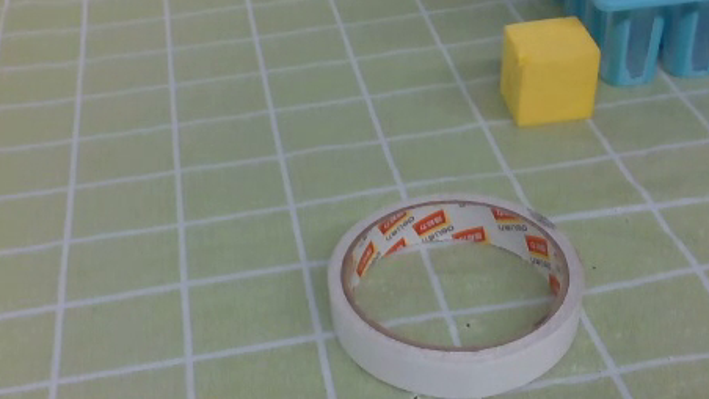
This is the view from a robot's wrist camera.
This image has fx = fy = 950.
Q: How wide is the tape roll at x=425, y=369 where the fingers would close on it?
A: 9.1 cm
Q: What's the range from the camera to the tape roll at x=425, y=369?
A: 33.1 cm
